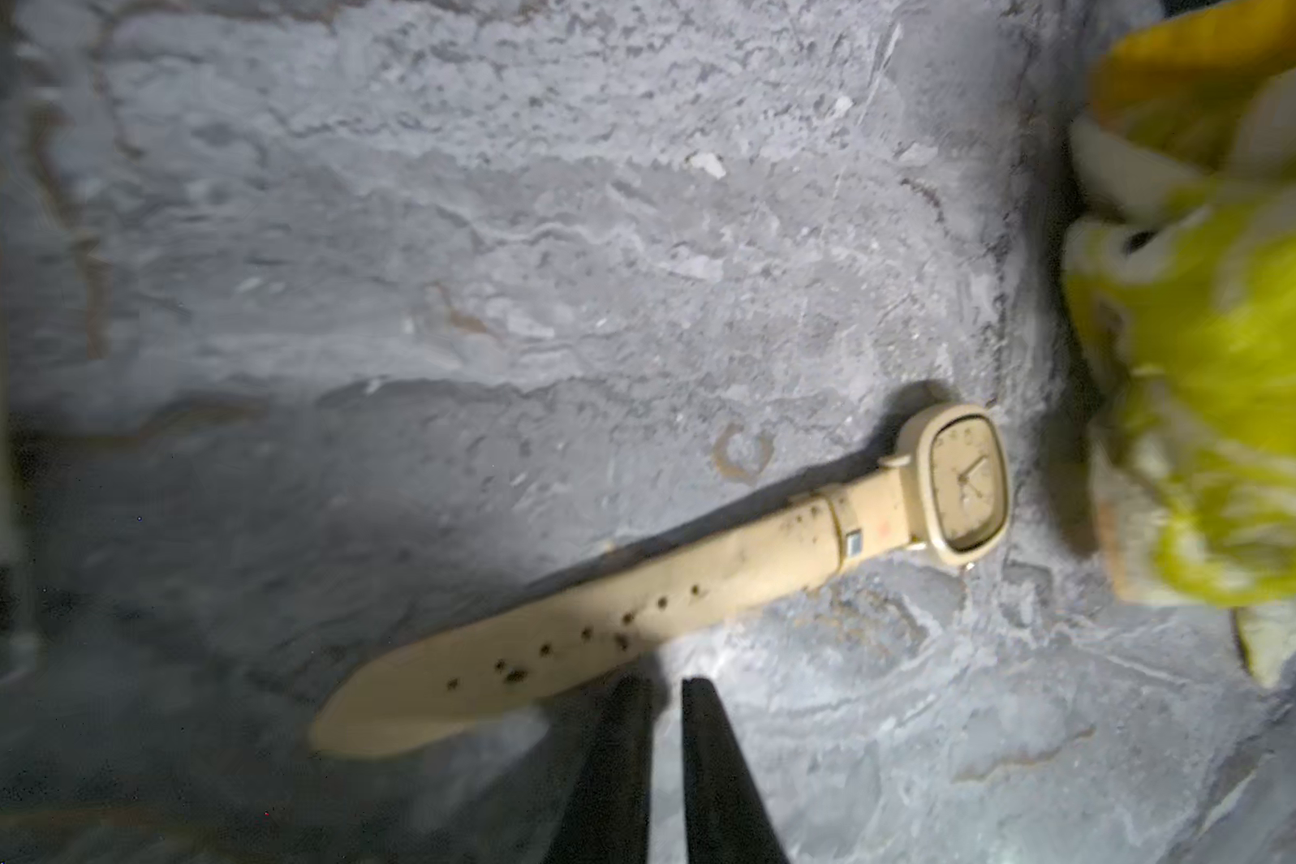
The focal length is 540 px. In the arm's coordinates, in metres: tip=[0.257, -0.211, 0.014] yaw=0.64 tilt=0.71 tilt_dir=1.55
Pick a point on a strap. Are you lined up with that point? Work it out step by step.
Strap: pixel (580, 642)
Where the gripper would land if it went straight down: (653, 693)
Gap right in the image ≈ -0.015 m
Gap up in the image ≈ 0.013 m
Image right, in the arm's axes = (cos(yaw), sin(yaw)) = (cos(0.64), sin(0.64)) = (0.802, 0.597)
Image up, in the arm's axes = (-sin(yaw), cos(yaw)) = (-0.597, 0.802)
Move = gap right × image right + gap up × image up = -0.015 × (0.802, 0.597) + 0.013 × (-0.597, 0.802) = (-0.020, 0.001) m
New position = tip + move = (0.257, -0.211) + (-0.020, 0.001) = (0.237, -0.210) m
Length of the move = √((-0.020)² + 0.001²) = 0.02002 m
Lined up (within 0.02 m)? 0.02002 ≥ 0.02, so no
